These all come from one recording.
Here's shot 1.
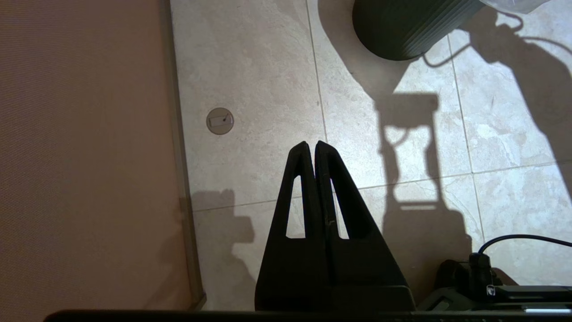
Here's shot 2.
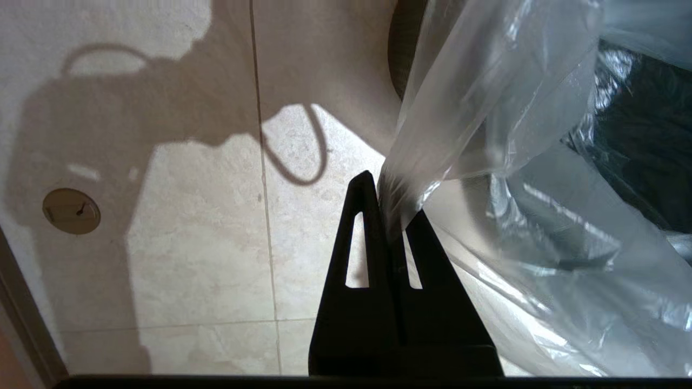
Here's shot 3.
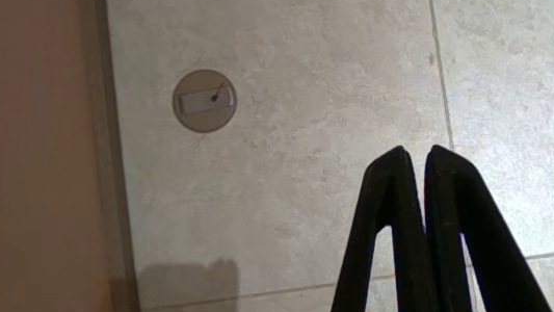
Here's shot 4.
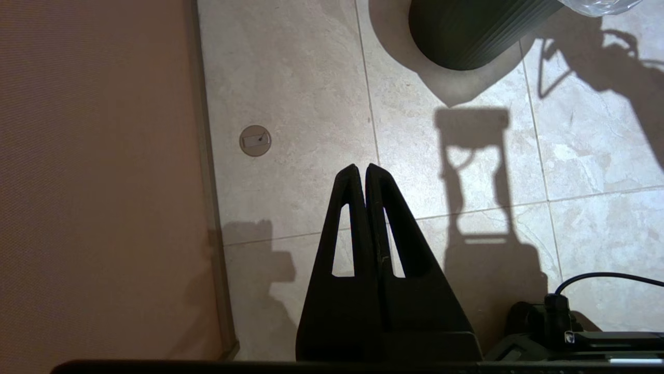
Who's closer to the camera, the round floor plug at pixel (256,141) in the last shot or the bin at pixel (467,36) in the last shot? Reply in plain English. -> Between the round floor plug at pixel (256,141) in the last shot and the bin at pixel (467,36) in the last shot, the one more in the foreground is the bin.
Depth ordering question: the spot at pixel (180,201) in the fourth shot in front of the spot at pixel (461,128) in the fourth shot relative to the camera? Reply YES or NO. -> YES
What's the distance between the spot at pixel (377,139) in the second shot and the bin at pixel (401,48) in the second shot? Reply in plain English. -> In the real scene, the spot at pixel (377,139) in the second shot and the bin at pixel (401,48) in the second shot are separated by 10.5 centimetres, point to point.
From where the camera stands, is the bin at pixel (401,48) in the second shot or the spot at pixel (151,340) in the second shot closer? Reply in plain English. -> Of the bin at pixel (401,48) in the second shot and the spot at pixel (151,340) in the second shot, nearest the camera position is the bin at pixel (401,48) in the second shot.
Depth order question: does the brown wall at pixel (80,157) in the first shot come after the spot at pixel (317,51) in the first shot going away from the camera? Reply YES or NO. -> NO
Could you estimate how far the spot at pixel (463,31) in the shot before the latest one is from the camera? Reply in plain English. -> The spot at pixel (463,31) in the shot before the latest one is at a depth of 63.4 centimetres.
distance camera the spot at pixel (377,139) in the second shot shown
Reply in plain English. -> The depth of the spot at pixel (377,139) in the second shot shown is 42.2 centimetres.
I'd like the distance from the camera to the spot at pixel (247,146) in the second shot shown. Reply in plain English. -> Measured from the camera, the spot at pixel (247,146) in the second shot shown is 40.7 centimetres away.
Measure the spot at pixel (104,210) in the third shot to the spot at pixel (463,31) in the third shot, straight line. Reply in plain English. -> The segment joining the spot at pixel (104,210) in the third shot and the spot at pixel (463,31) in the third shot has a length of 35.9 centimetres.
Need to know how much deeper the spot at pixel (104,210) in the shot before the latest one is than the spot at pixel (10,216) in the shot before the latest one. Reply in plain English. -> The distance from the camera to the spot at pixel (104,210) in the shot before the latest one minus the distance to the spot at pixel (10,216) in the shot before the latest one comes out to 15.0 centimetres.
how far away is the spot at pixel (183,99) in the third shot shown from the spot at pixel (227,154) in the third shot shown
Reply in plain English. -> The straight-line distance between the spot at pixel (227,154) in the third shot shown and the spot at pixel (183,99) in the third shot shown is 6.5 centimetres.
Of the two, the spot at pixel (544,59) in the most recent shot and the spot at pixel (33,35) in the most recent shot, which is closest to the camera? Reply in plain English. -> Checking the spot at pixel (544,59) in the most recent shot against the spot at pixel (33,35) in the most recent shot, the one with less depth is the spot at pixel (33,35) in the most recent shot.
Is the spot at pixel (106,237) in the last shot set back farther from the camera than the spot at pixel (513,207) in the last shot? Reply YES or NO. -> NO
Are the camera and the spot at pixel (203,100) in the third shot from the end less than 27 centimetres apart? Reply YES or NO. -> NO
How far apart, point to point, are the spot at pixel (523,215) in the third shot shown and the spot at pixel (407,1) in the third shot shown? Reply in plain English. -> As the crow flies, the spot at pixel (523,215) in the third shot shown to the spot at pixel (407,1) in the third shot shown is 22.7 centimetres.
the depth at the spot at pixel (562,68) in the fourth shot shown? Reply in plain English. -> The camera sees the spot at pixel (562,68) in the fourth shot shown at a depth of 64.6 centimetres.
